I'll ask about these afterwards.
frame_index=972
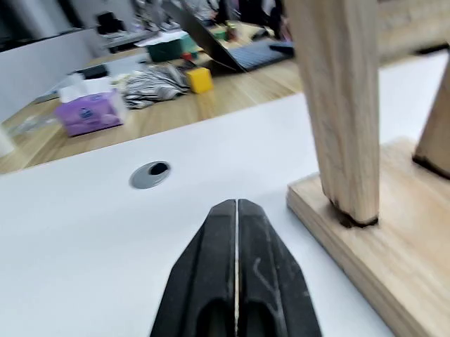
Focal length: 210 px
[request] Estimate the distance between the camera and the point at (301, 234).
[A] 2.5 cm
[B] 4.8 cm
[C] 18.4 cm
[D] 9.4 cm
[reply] C
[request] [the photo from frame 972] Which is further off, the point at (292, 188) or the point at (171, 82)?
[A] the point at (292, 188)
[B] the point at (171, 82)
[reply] B
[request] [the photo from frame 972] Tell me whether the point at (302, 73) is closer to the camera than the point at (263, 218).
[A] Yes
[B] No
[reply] B
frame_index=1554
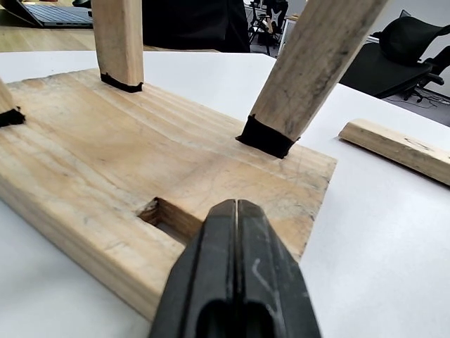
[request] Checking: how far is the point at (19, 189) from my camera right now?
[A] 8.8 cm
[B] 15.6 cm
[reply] A
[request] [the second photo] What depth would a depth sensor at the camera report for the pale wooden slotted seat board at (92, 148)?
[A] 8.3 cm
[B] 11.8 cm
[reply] B
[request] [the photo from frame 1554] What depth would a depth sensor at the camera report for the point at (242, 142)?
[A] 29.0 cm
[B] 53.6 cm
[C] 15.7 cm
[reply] C
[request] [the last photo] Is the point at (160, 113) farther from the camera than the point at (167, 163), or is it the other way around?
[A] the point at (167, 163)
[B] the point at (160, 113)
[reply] B
